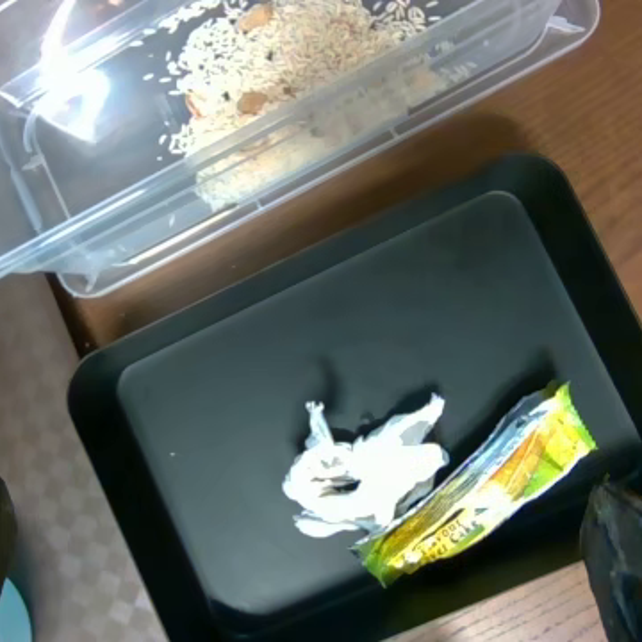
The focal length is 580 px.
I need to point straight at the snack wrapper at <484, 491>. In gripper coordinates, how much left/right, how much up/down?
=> right by 9.5 centimetres and down by 12.6 centimetres
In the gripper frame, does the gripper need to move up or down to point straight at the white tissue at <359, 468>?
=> down
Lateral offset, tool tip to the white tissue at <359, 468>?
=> right by 3.4 centimetres
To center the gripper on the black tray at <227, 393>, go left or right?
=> left
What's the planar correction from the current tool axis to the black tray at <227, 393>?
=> left by 3.7 centimetres and down by 10.1 centimetres
